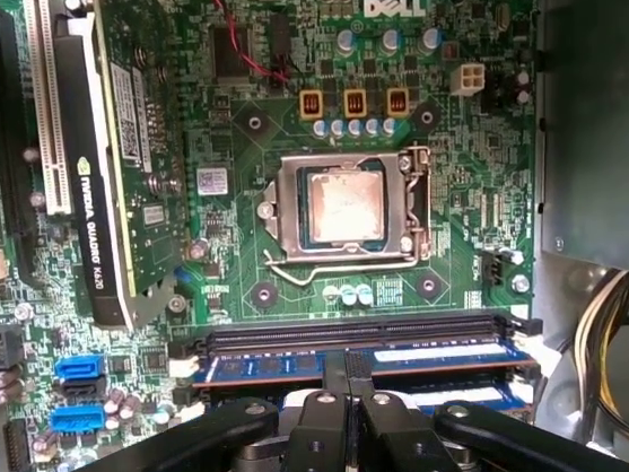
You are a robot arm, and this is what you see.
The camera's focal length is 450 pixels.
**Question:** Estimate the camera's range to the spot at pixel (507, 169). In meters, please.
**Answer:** Approx. 0.202 m.

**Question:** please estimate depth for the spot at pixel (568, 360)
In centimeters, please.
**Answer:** Approx. 22.4 cm.

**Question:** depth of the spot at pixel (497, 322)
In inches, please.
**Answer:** Approx. 7.9 in.

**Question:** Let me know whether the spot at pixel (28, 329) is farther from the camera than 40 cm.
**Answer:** No.

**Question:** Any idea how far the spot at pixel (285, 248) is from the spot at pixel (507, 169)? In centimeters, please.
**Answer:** Approx. 10.6 cm.

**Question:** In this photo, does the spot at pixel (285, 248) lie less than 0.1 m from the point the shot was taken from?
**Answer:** No.

